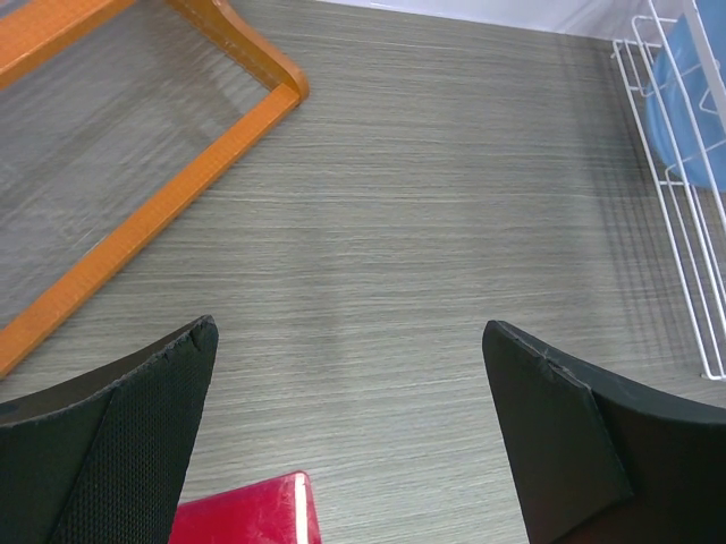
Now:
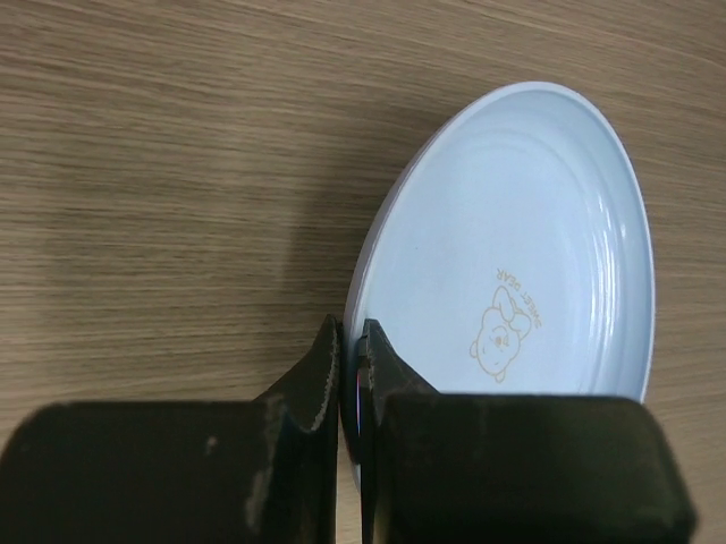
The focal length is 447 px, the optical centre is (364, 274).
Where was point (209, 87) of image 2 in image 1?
[265, 271]
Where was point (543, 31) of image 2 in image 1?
[454, 202]
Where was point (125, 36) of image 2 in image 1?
[225, 254]
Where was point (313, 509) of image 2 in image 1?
on the gripper
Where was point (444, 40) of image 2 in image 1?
[390, 221]
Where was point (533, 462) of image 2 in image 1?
on the gripper
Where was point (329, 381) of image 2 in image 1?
on the gripper
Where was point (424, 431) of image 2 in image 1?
on the gripper
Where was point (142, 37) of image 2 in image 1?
[233, 253]
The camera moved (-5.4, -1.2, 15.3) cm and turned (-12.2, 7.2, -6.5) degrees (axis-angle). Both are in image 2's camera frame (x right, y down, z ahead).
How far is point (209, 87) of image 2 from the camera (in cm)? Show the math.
In image 1: (265, 271)
Lens distortion: small
Without the rotation = (265, 271) rotated by (12.2, -7.2, 6.5) degrees = (207, 157)
Parallax in y = 157 − 87 = 70 px
Pixels from centre = 157 − 274 = -117 px
Depth = (focal length × move down − pixels from centre × move ahead) ÷ parallax = (447 × (-1.2) − (-117) × 15.3) ÷ 70 = (-536.4 − (-1790.1)) ÷ 70 = 1253.7 ÷ 70 = 17.9 cm
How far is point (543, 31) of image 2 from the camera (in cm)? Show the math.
In image 1: (454, 202)
Lens distortion: small
Without the rotation = (454, 202) rotated by (12.2, -7.2, 6.5) degrees = (413, 110)
Parallax in x = 413 − 543 = -130 px
Pixels from centre = 413 − 364 = 49 px
Depth = (focal length × move right − pixels from centre × move ahead) ÷ parallax = (447 × (-5.4) − 49 × 15.3) ÷ (-130) = (-2413.8 − 749.7) ÷ (-130) = -3163.5 ÷ (-130) = 24.3 cm
